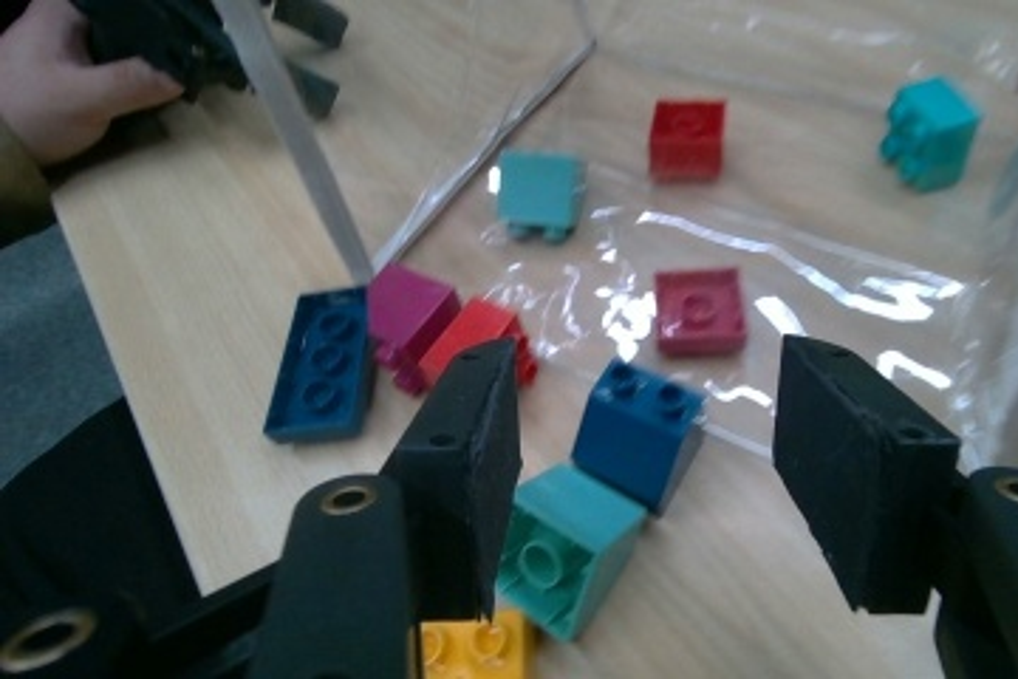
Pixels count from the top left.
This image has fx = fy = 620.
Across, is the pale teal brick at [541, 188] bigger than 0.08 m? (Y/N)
N
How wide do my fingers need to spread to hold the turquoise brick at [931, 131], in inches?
1.3
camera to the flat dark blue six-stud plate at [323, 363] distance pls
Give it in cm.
23.3
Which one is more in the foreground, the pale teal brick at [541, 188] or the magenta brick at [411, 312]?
magenta brick
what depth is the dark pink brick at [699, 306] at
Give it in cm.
22.4
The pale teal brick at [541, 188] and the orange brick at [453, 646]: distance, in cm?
17.1
